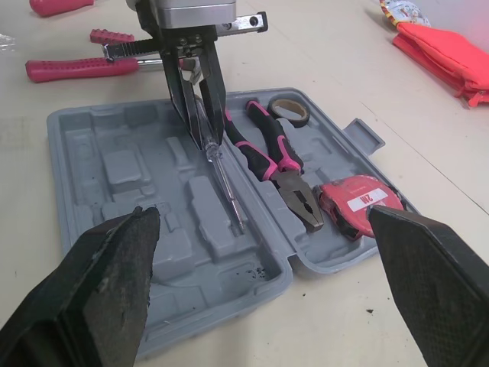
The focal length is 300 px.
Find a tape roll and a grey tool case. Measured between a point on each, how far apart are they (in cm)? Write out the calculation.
Tape roll: pixel (287, 108), depth ≈ 32.8 cm
Grey tool case: pixel (124, 156), depth ≈ 21.7 cm
Gap across the image ≈ 14.7 cm
Depth gap = 32.8 - 21.7 = 11.1 cm
Distance = sqrt(gap across the image^2 + depth gap^2) = sqrt(14.7^2 + 11.1^2) = 18.4 cm
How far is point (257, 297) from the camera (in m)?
0.170
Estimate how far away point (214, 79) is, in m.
0.217
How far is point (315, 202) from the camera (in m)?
0.232
